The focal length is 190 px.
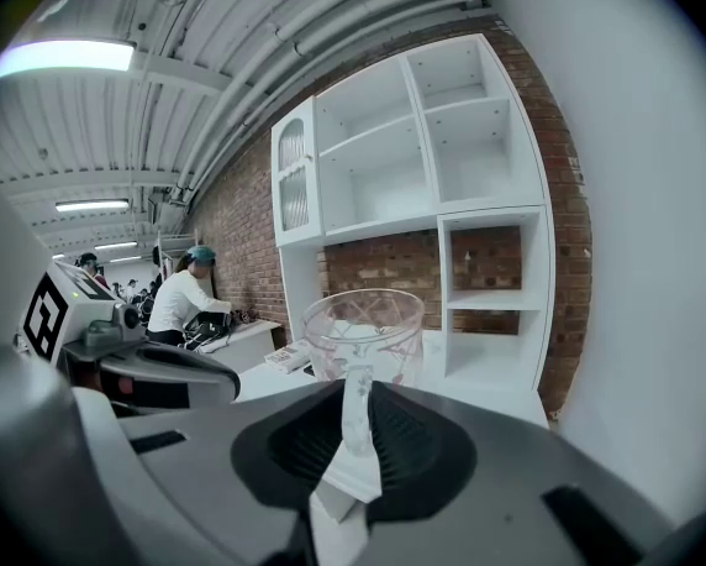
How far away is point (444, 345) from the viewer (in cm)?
50.8

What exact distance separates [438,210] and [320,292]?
0.79 metres

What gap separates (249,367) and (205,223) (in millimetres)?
2541

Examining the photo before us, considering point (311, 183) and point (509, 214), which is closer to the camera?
point (509, 214)

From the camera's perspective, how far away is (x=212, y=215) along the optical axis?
7.277 feet

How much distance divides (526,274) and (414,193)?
0.53 m

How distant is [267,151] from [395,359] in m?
1.90

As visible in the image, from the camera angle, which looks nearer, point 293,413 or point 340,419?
point 293,413

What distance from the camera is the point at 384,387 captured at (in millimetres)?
95

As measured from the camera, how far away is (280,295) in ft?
4.73

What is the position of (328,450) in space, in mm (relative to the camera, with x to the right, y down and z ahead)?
(-13, 86, 76)

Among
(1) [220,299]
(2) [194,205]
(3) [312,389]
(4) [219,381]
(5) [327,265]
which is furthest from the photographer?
(2) [194,205]

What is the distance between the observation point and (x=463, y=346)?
679 mm

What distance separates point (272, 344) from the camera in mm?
1389

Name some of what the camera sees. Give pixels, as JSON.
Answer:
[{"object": "cup", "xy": [362, 331]}]

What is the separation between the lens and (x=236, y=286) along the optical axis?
1942 mm

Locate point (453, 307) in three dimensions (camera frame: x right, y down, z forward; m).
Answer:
(0.285, 0.067, 0.485)

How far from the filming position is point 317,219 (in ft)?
2.27
